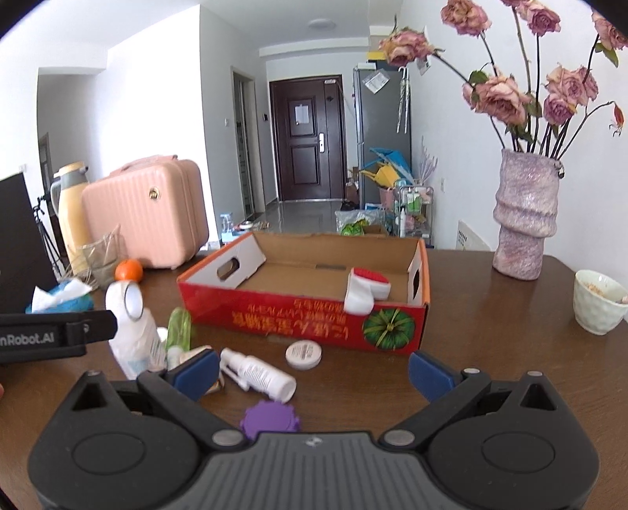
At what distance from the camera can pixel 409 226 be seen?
6.425 ft

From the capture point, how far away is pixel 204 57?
2.10 meters

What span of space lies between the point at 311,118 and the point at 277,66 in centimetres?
109.8

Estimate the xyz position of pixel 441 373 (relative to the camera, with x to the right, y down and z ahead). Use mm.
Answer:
(48, 34, 101)

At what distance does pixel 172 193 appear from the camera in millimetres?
511

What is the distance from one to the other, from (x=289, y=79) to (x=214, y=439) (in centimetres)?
501.4

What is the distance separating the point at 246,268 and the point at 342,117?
438.9 centimetres

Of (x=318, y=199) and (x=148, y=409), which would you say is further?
(x=318, y=199)

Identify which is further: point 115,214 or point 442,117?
point 442,117

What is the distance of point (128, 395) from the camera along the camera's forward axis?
2.86 inches

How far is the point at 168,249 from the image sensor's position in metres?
0.56

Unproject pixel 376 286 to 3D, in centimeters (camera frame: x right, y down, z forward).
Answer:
(7.4, 0.4, 35.1)

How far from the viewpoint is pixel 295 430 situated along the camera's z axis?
231mm

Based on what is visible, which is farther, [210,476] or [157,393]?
[157,393]

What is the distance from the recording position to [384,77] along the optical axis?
7.612 ft

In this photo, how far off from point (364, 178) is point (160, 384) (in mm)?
3071

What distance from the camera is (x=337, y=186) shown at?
455.8 cm

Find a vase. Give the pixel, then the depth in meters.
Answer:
(524,220), 0.408 meters
